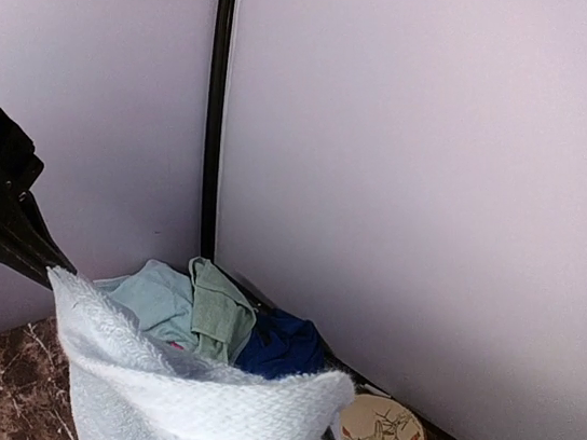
1. Is the spot at pixel <442, 40> located more distant from the camera compared to the spot at pixel <303, 363>?
No
2. how about the spot at pixel <196, 220>, is it farther than 200 cm from the camera
No
3. Work out how far the spot at pixel <142, 321> is from the camera's viewpoint. A rough figure will do.
64 cm
4. Which is more close to camera, the spot at pixel <259, 428> or the spot at pixel <53, 343>?
The spot at pixel <259, 428>
5. Report the depth value at the spot at pixel <114, 215>. A rough figure will do.
80 cm
